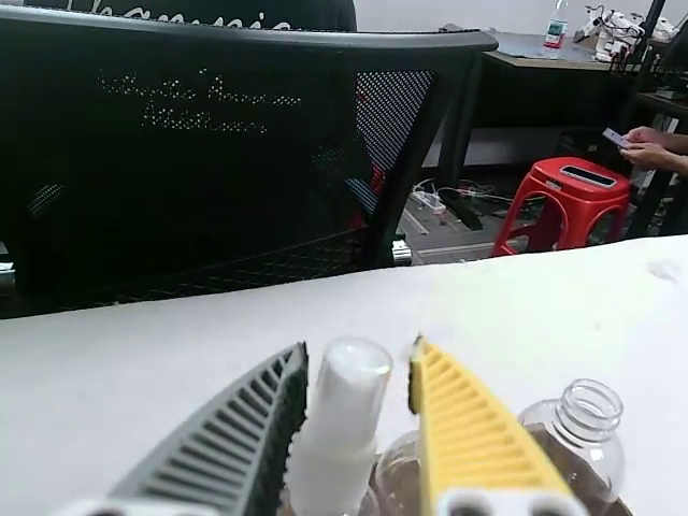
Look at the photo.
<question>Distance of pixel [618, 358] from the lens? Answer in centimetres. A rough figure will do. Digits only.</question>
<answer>37</answer>
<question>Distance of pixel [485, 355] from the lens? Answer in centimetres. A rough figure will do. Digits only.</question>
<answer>36</answer>
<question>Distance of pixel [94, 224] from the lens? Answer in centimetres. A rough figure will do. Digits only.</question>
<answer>46</answer>
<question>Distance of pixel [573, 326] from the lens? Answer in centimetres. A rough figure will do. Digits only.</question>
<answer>40</answer>
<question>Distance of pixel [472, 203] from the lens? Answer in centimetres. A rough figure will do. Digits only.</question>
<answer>214</answer>
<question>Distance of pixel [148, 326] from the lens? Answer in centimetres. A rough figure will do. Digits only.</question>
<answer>34</answer>
